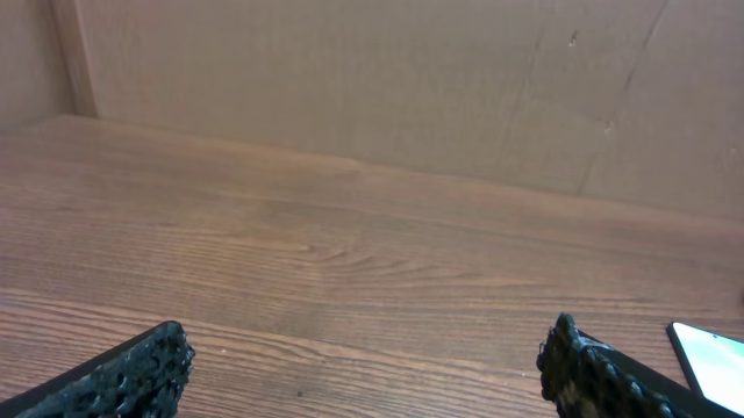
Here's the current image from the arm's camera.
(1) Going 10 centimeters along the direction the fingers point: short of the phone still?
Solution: yes
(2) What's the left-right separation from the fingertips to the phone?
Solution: Close to 30.2 centimeters to the right.
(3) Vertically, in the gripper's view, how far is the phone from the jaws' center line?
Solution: Roughly 19.2 centimeters down.
